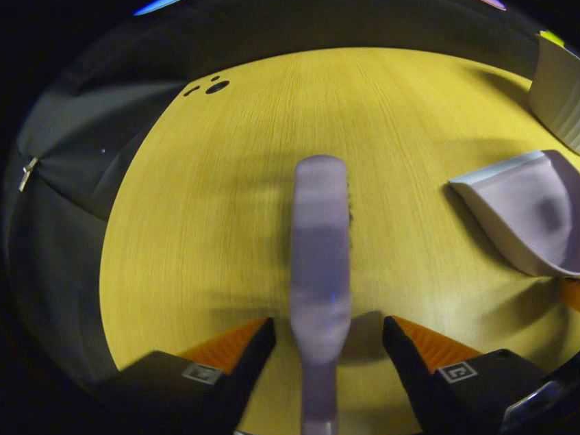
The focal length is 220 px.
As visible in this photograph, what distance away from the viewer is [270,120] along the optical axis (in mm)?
284

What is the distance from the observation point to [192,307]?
0.663 ft

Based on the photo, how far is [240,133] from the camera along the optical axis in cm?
28.9

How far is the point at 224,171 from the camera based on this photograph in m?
0.264

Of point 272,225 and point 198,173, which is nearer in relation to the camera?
point 272,225

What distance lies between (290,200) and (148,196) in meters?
0.239

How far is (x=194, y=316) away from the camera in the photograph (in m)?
0.198

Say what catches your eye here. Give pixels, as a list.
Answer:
- broom [319,249]

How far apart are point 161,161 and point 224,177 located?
16.9 centimetres

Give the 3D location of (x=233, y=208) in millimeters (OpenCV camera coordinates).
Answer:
(-63, -11, 236)

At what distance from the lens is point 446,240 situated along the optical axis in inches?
6.35

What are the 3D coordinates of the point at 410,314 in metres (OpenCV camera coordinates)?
(0.098, 0.093, 0.146)

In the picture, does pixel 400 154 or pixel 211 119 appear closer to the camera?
pixel 400 154

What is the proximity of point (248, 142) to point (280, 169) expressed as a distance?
80 millimetres

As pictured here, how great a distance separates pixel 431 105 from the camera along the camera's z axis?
229 mm

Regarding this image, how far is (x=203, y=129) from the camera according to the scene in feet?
1.066

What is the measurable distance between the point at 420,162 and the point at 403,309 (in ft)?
0.562
